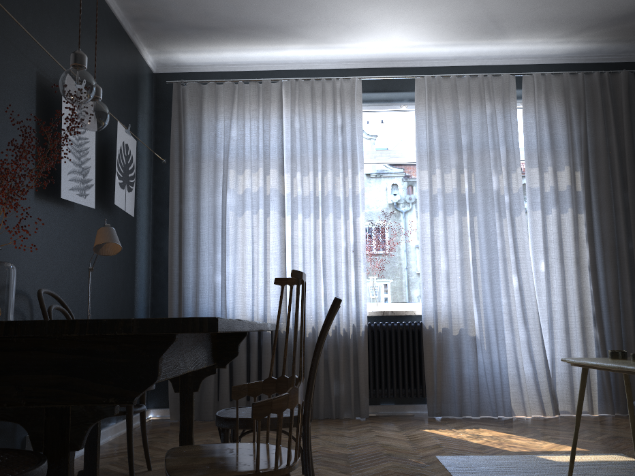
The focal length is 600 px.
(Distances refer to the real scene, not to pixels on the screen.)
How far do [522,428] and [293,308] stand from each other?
1.88 metres

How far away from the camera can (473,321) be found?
4.73m

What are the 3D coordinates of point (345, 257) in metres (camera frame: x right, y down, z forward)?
(0.23, 0.15, 4.85)

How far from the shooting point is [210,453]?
159cm

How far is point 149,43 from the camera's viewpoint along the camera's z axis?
4.88 metres

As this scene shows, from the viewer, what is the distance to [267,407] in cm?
139

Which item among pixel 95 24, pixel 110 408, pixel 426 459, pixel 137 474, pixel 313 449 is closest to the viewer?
pixel 110 408

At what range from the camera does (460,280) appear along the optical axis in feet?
15.9

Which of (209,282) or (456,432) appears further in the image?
(209,282)

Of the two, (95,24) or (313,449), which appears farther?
(95,24)

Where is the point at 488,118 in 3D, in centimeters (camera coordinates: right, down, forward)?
(142, -99, 503)

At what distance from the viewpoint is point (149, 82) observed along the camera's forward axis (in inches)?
204

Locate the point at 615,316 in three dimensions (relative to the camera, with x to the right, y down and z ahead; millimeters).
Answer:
(2339, 621, 4738)

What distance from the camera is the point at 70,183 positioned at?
326 centimetres

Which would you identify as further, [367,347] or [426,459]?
[367,347]

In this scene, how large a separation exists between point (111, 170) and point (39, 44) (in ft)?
4.41

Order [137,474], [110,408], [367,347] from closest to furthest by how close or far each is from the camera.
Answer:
1. [110,408]
2. [137,474]
3. [367,347]

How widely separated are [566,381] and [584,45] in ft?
9.06

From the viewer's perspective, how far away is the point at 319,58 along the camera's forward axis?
522 cm

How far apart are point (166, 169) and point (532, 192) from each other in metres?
3.06

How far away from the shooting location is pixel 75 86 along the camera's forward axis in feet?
6.22

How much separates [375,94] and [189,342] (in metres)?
3.79

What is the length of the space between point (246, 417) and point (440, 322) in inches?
115
